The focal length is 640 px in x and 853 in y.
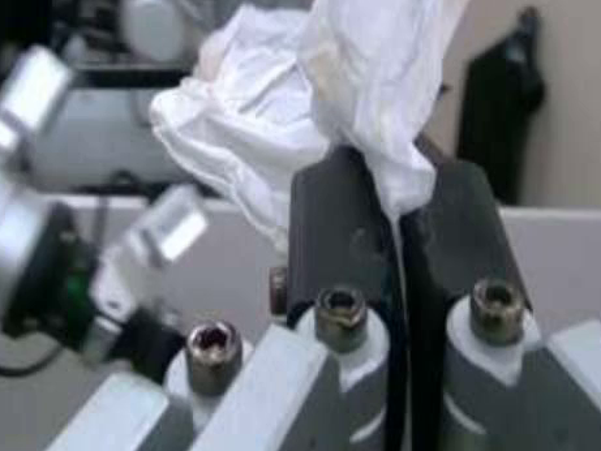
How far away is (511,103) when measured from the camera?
5.135ft

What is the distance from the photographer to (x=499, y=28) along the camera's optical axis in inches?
66.12

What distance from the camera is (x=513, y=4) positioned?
1.627 meters

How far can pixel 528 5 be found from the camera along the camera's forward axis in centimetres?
157.0

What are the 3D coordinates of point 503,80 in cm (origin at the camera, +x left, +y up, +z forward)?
(-52.3, 28.0, 157.9)

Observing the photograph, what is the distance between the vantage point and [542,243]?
972 mm

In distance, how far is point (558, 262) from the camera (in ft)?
3.251

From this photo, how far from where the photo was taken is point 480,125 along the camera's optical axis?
1.659 metres

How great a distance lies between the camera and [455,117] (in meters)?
1.761

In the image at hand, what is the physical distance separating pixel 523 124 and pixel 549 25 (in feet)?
0.632

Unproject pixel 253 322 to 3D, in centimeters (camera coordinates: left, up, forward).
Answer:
(5.7, -9.0, 81.9)

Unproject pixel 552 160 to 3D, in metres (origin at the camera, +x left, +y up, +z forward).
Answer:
(-0.620, 0.120, 1.523)

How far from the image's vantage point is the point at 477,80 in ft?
5.483
